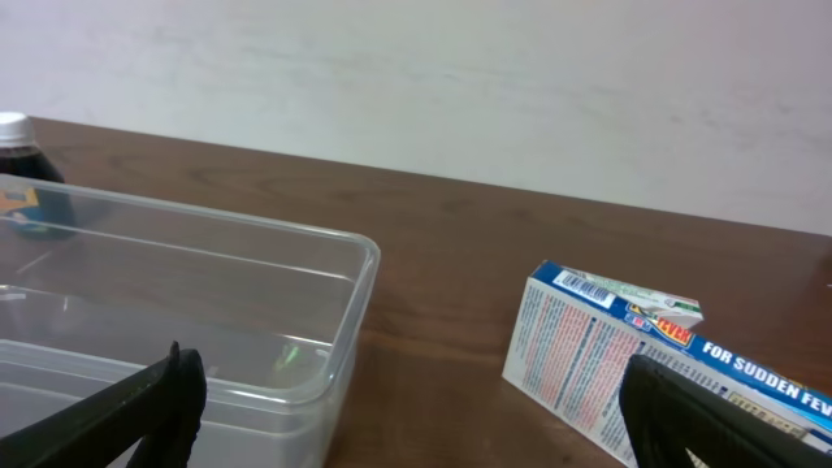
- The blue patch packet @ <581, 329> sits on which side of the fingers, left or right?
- right
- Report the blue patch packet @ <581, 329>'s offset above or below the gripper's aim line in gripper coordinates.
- 84 millimetres down
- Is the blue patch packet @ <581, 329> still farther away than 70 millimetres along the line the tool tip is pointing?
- yes
